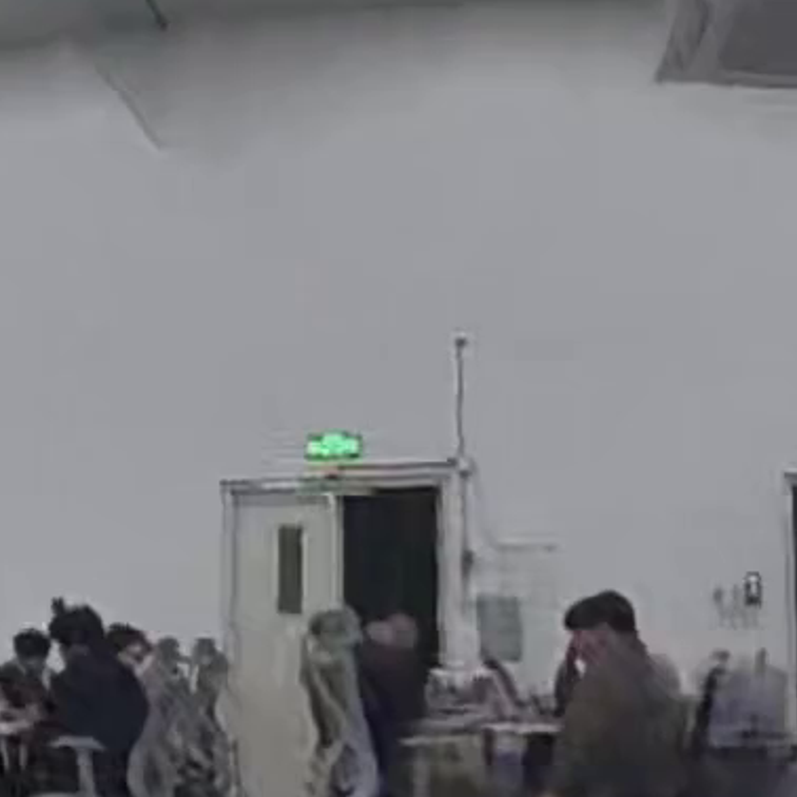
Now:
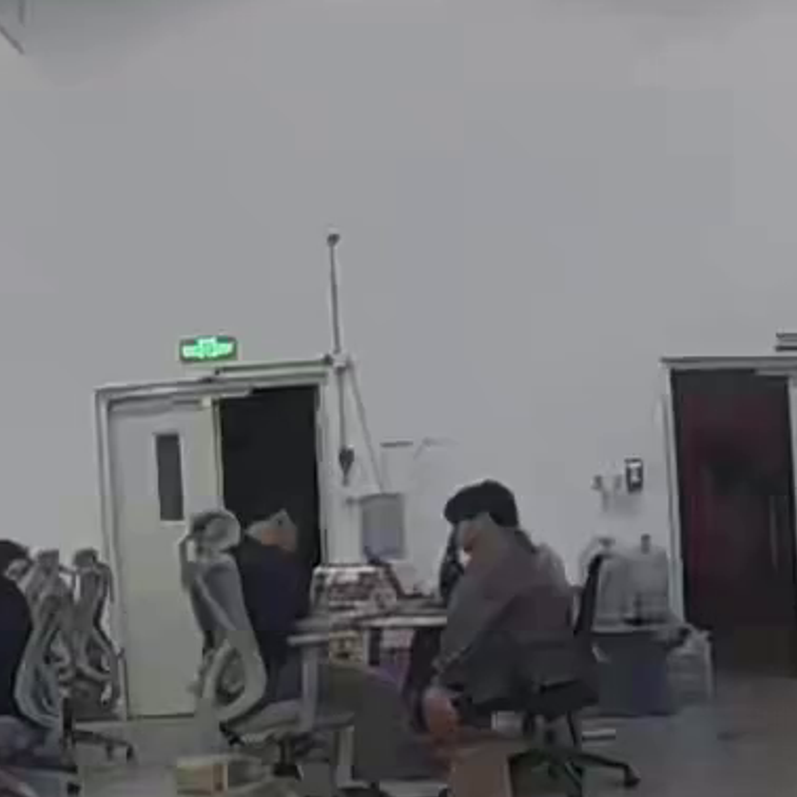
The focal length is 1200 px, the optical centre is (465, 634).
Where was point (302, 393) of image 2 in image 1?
[425, 494]
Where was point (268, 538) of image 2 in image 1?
[387, 638]
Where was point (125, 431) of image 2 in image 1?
[248, 522]
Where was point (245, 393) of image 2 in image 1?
[368, 491]
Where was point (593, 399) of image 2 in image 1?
[715, 511]
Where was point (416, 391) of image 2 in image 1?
[536, 495]
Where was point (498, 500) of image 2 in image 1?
[617, 610]
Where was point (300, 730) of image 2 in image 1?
out of view
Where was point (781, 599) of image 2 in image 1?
out of view
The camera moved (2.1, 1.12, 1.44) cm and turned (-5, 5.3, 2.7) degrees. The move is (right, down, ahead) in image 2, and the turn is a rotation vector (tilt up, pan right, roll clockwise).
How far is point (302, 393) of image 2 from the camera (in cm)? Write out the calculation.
Match in image 1: (425, 494)
Lens distortion: small
With the camera's turn undone = (425, 494) rotated by (5, -5.3, -2.7) degrees = (303, 390)
Parallax in y = 390 − 393 = -3 px, too small to triangulate
Depth by eye ≈ 728.9 cm
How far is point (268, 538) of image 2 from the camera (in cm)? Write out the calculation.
Match in image 1: (387, 638)
Lens distortion: small
With the camera's turn undone = (387, 638) rotated by (5, -5.3, -2.7) degrees = (272, 539)
Parallax in x = 272 − 268 = 4 px, too small to triangulate
Depth by eye ≈ 448.9 cm
